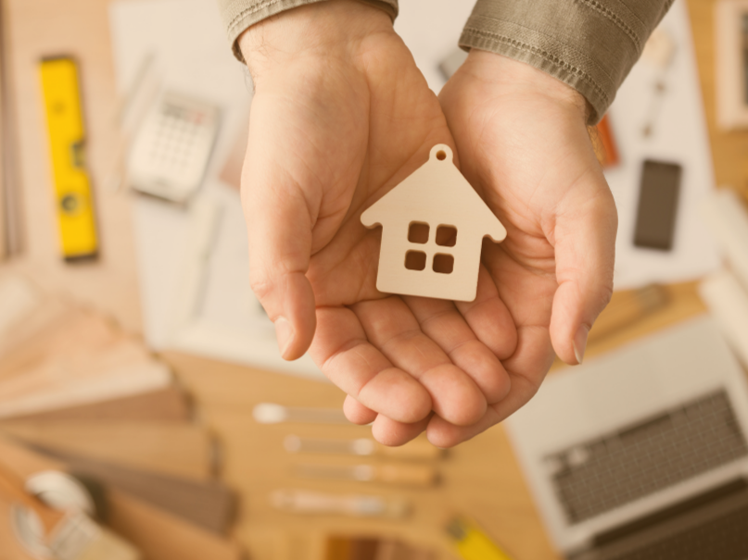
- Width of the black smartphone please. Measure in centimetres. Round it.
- around 5 centimeters
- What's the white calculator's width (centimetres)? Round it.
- around 11 centimeters
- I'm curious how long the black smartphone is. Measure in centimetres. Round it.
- around 13 centimeters
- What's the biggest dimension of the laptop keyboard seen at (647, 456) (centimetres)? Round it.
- around 27 centimeters
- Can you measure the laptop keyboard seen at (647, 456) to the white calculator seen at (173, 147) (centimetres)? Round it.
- around 81 centimeters
